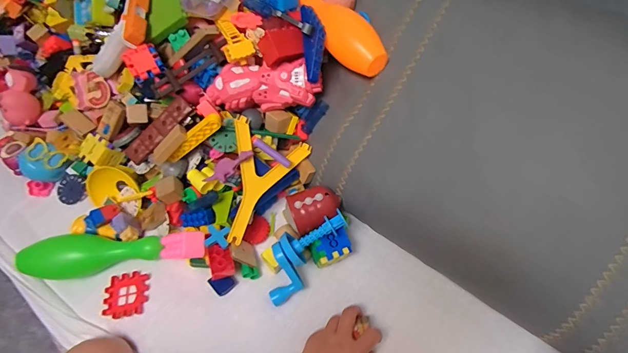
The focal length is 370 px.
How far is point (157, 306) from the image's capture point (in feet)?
1.732

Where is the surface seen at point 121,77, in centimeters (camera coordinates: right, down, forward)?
(-31.4, -16.1, 59.9)

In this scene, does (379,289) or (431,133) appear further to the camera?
(379,289)

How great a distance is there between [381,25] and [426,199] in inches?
10.44

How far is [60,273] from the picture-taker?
0.544 m

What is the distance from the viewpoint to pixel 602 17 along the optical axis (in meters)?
0.430

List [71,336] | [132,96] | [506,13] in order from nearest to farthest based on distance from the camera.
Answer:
[506,13], [71,336], [132,96]

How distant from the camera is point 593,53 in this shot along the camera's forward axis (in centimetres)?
41.9

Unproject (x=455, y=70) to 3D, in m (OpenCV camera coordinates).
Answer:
(0.184, -0.139, 0.478)

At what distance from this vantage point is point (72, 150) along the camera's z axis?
2.064ft

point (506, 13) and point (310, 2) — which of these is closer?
point (506, 13)

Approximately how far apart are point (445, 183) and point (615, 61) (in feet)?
0.741

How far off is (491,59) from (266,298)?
440 mm

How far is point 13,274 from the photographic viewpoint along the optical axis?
1.840ft

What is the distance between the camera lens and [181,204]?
1.855 feet

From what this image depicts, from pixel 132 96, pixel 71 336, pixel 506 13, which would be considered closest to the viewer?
pixel 506 13

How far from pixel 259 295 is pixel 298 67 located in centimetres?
33.8

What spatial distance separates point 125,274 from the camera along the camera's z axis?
0.548 metres

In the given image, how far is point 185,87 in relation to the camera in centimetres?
56.6

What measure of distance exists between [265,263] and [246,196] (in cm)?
11.0

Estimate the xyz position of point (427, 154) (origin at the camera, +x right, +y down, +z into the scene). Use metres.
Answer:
(0.150, -0.030, 0.486)

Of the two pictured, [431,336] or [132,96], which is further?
[132,96]

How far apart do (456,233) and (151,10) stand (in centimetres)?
56.5
